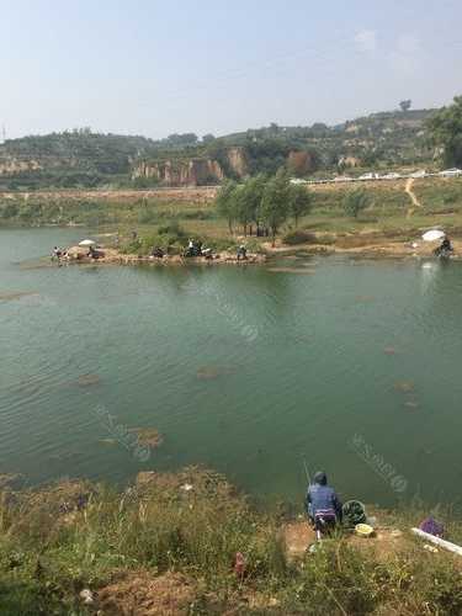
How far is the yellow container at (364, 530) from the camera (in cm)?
1160.9
